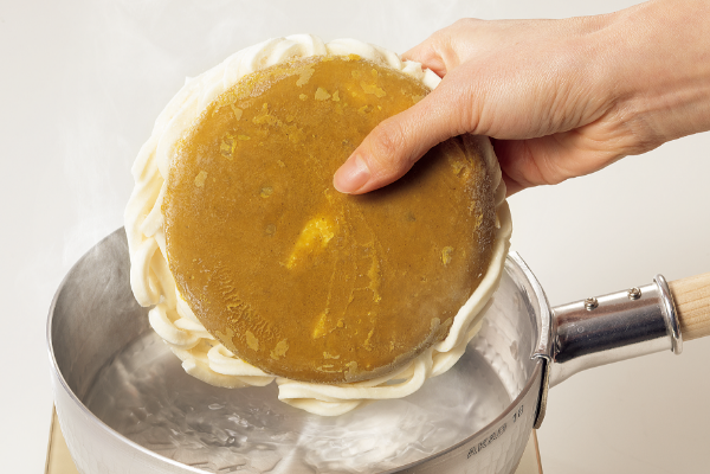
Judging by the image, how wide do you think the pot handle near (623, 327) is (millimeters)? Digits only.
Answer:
29
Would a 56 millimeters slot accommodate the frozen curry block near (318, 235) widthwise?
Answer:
No.
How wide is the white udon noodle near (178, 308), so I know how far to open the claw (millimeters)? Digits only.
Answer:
156
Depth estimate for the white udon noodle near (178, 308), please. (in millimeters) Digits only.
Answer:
476
